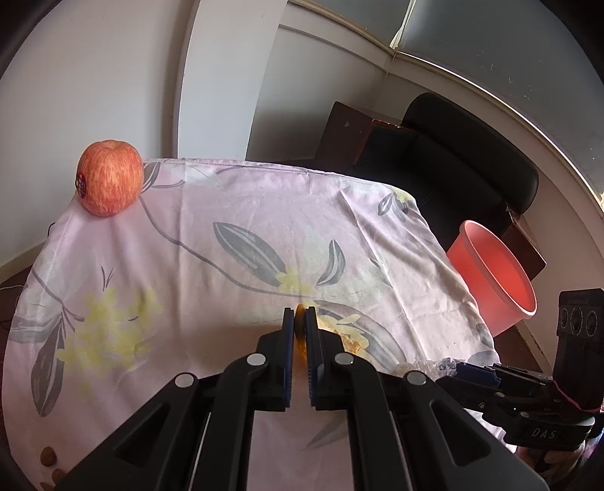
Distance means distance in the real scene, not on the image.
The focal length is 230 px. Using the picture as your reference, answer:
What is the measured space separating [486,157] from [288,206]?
111.6 cm

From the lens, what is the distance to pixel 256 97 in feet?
2.121

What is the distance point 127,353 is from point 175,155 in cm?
73.9

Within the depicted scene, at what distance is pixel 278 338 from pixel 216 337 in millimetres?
77

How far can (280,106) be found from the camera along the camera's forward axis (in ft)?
3.217

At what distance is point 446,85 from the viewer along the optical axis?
0.859 meters

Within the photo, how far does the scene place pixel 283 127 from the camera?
1.093m

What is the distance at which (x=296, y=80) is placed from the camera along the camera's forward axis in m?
0.901

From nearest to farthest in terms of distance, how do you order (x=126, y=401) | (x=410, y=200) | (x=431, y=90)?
(x=126, y=401) < (x=410, y=200) < (x=431, y=90)

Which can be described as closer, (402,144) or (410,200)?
(410,200)

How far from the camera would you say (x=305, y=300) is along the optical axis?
0.192 metres

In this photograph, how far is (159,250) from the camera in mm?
177

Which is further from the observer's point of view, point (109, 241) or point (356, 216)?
point (356, 216)

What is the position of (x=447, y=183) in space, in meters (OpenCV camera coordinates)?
(0.682, -0.336, 0.892)

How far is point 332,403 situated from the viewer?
2.67 inches

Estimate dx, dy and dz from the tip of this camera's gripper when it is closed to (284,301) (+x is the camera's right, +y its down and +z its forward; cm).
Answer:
(-1.3, 0.2, 5.5)

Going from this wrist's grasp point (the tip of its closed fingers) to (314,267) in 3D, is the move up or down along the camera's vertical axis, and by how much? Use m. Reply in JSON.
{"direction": "up", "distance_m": 0.024}

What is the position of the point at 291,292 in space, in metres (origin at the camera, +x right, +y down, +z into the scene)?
(-0.008, 0.030, 0.193)

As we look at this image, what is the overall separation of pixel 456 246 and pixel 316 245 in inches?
10.33

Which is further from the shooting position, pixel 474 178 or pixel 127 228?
pixel 474 178

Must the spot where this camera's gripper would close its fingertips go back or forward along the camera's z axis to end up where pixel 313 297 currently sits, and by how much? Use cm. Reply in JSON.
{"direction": "forward", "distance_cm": 6.7}

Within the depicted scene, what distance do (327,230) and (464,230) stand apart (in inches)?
9.62

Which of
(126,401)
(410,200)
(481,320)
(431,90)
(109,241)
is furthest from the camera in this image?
(431,90)

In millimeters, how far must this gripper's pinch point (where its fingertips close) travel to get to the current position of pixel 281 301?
56

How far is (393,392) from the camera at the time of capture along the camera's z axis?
0.221 ft

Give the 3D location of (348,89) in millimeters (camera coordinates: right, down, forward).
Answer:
(283, -991, 1107)

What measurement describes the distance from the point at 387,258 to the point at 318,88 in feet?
3.803
